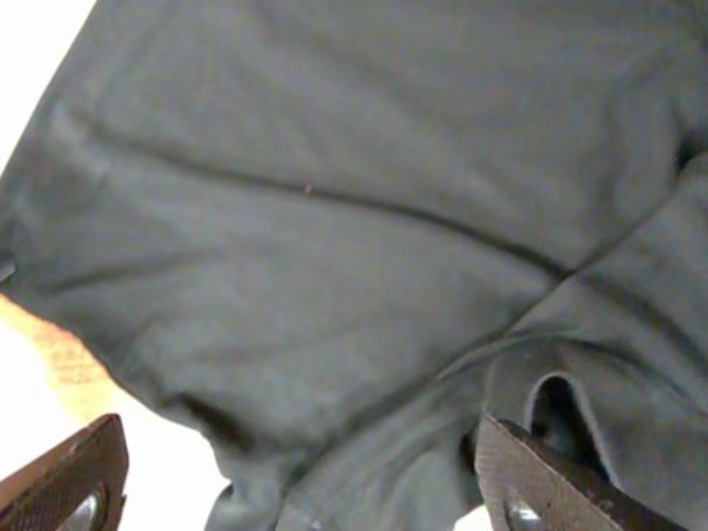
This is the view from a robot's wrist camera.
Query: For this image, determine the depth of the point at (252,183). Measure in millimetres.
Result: 304 millimetres
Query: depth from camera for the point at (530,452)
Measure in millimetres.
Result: 78 millimetres
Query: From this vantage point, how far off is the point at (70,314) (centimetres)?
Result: 33.4 centimetres
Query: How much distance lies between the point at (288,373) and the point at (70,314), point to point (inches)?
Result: 6.8 inches
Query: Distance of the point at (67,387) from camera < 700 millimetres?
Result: yep
